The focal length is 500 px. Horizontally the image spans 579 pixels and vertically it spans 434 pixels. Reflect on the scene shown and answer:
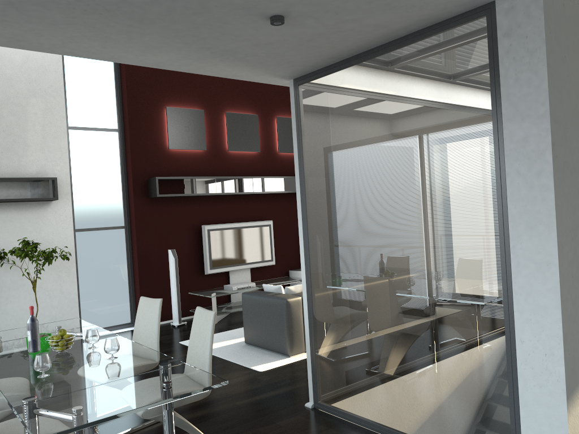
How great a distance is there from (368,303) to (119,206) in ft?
17.3

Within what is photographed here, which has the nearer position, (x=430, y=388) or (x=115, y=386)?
(x=115, y=386)

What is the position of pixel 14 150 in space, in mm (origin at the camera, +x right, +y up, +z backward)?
(-3646, 890, -6660)

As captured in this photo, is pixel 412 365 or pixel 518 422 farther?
pixel 412 365

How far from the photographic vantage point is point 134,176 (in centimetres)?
767

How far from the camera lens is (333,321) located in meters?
3.89

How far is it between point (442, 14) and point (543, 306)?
5.64 feet

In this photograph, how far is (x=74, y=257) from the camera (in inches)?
279

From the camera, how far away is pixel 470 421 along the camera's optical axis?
300cm

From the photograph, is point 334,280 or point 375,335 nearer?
point 375,335

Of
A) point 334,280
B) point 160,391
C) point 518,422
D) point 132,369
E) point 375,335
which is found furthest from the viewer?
point 334,280

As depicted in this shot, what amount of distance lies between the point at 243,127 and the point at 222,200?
137cm

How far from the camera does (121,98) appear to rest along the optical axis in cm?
779

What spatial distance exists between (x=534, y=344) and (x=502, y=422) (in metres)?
0.52

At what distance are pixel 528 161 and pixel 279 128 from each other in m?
7.04

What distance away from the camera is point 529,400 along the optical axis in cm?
271

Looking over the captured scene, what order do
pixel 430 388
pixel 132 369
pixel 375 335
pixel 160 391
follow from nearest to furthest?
pixel 160 391 → pixel 132 369 → pixel 430 388 → pixel 375 335

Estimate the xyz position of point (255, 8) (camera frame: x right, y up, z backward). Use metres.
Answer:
(-0.18, 1.10, -2.65)

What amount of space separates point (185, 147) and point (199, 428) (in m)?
5.23

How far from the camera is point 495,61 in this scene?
2.76m

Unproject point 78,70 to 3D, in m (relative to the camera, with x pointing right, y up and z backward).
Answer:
(-3.12, 2.17, -7.41)

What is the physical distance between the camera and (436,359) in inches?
125

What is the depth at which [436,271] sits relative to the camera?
10.3 feet
